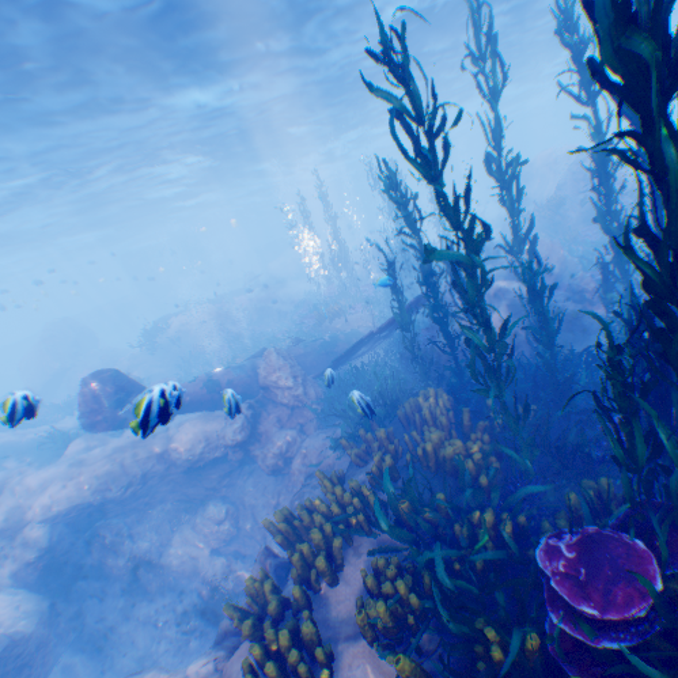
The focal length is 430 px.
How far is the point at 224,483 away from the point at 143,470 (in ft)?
8.54

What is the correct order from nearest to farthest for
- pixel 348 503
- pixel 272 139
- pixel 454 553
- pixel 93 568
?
pixel 454 553 → pixel 348 503 → pixel 93 568 → pixel 272 139

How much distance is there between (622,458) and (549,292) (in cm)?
406

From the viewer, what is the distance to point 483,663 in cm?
385

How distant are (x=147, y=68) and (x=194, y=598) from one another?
18.8 metres

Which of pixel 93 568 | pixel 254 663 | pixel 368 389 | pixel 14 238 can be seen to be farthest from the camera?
pixel 14 238

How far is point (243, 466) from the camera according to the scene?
1529 cm

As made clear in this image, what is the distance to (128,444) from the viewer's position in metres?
14.9

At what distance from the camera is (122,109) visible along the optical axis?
19686 mm

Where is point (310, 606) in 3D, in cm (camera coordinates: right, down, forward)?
(-37, 357, 569)

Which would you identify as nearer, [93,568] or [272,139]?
[93,568]

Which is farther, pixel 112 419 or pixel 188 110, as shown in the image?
pixel 188 110

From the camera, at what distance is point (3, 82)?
1489 cm

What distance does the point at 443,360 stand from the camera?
1291 cm

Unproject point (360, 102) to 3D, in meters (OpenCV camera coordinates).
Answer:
(1.63, -16.45, 31.02)

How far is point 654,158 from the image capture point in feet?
9.73

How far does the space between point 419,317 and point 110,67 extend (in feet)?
51.2

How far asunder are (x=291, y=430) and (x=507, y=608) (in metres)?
8.89

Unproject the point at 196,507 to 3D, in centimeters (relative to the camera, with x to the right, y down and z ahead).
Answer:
(-498, 598, 1549)

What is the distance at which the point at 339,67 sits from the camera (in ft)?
75.8

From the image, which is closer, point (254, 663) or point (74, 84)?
point (254, 663)

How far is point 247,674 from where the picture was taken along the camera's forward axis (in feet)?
14.9

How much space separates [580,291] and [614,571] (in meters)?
11.8
